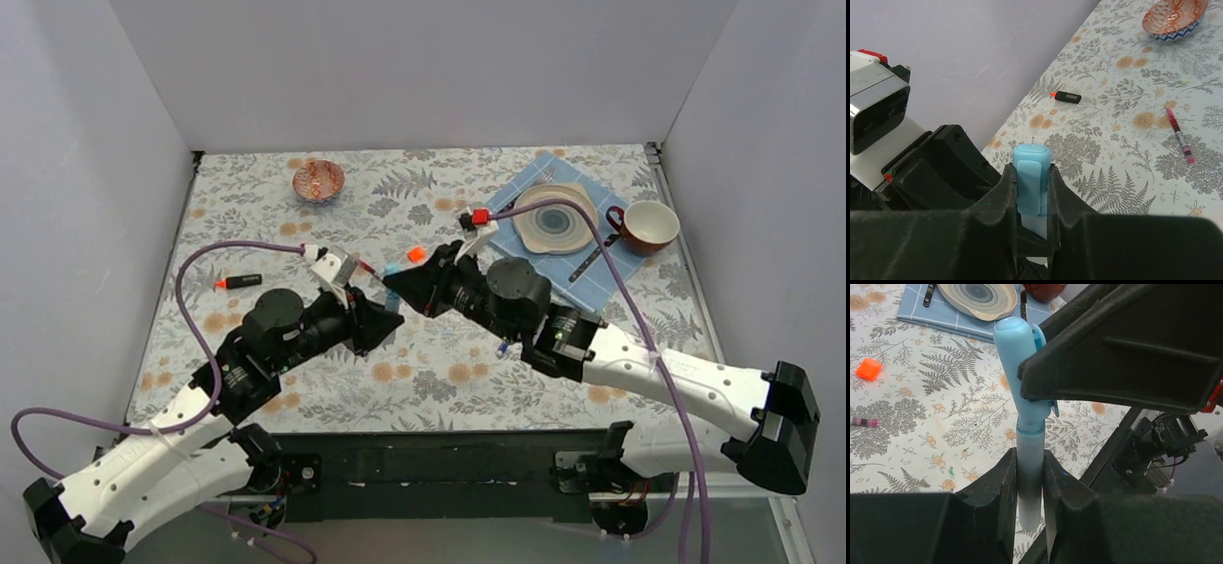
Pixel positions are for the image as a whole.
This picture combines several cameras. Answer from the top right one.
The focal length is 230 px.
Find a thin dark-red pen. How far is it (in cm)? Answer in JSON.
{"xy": [1179, 135], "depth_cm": 38.6}
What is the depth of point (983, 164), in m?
0.187
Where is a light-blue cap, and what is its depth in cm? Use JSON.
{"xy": [1032, 175], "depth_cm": 13.4}
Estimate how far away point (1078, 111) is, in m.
0.559
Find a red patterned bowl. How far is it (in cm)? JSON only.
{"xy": [1173, 14], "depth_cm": 50.4}
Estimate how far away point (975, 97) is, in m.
0.670
